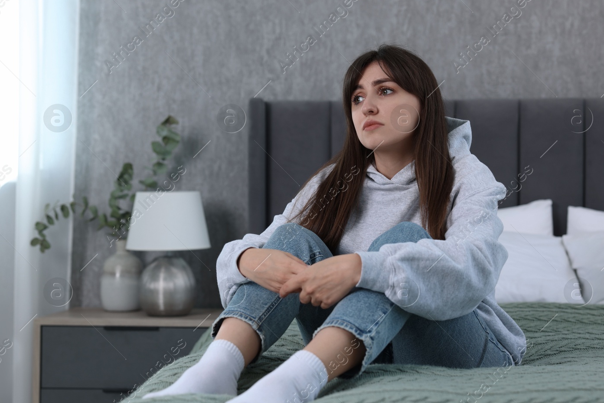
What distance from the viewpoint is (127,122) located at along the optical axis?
2.63m

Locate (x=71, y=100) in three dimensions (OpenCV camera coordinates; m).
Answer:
(-1.00, -0.44, 2.60)

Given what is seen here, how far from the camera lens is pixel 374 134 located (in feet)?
4.50

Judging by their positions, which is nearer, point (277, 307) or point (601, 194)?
point (277, 307)

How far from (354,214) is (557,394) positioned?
2.29 ft

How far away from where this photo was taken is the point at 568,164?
226 centimetres

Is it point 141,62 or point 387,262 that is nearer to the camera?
point 387,262

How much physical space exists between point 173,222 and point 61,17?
103 cm

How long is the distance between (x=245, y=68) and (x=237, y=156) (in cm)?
38

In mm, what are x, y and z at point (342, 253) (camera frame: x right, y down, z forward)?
(93, 120, 1355)

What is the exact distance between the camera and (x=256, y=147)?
7.84 ft

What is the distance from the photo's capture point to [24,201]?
2.27m

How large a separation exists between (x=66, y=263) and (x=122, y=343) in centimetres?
59

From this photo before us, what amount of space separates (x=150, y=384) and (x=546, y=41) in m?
2.16

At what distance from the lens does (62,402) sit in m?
2.15

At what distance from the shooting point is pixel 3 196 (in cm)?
222

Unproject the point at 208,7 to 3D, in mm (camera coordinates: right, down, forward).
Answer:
(-405, -844, 2590)

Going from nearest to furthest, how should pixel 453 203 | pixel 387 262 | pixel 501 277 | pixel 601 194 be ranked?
pixel 387 262, pixel 453 203, pixel 501 277, pixel 601 194

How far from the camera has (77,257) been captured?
8.61ft

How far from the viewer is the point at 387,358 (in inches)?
47.6

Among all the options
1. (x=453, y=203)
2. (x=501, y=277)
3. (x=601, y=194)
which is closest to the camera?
(x=453, y=203)

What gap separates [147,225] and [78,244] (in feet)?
1.80

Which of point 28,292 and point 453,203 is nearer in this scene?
point 453,203
